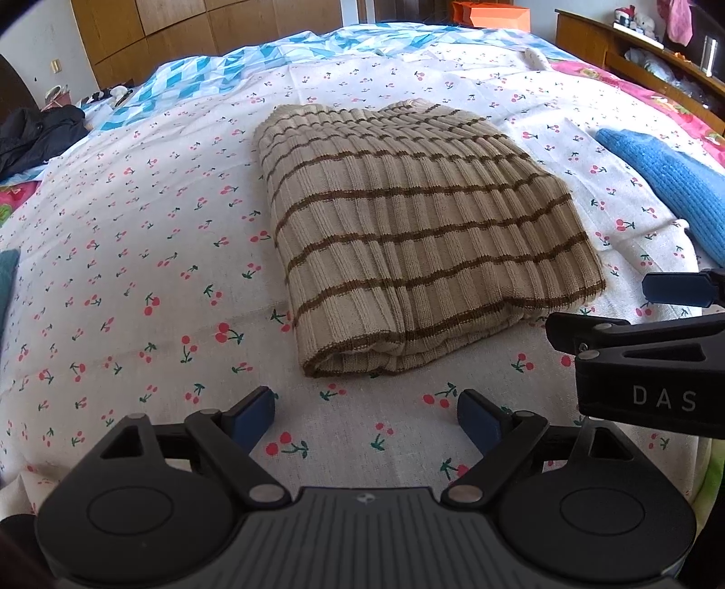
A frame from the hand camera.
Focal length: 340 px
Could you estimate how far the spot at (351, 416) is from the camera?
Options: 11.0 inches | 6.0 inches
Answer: 6.0 inches
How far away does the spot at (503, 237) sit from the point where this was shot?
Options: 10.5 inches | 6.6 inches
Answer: 6.6 inches
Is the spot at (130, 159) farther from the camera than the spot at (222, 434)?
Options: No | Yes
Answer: Yes
